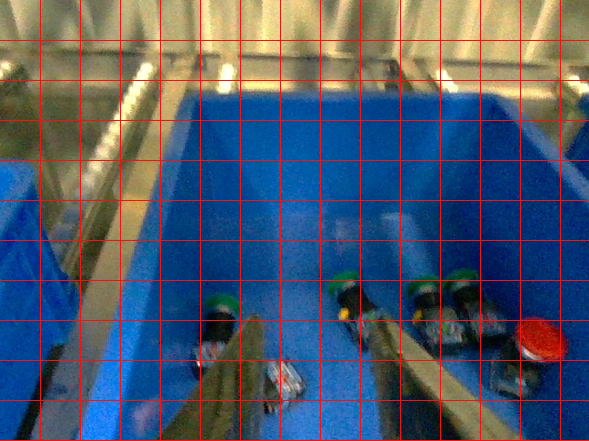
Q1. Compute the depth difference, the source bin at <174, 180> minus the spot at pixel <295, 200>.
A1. About -22.4 cm

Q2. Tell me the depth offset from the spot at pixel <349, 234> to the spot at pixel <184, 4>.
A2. About 33.0 cm

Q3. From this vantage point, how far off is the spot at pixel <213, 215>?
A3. About 55.9 cm

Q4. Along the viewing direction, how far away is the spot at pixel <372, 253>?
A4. About 55.2 cm

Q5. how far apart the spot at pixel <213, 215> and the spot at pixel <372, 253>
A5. About 20.7 cm

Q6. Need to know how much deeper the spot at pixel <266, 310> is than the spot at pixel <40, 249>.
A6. About 10.3 cm

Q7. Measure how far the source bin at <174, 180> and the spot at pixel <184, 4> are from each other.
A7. About 69.8 cm

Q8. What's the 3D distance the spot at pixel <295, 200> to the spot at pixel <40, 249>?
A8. About 31.4 cm

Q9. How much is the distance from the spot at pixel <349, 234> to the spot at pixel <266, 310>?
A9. About 16.6 cm

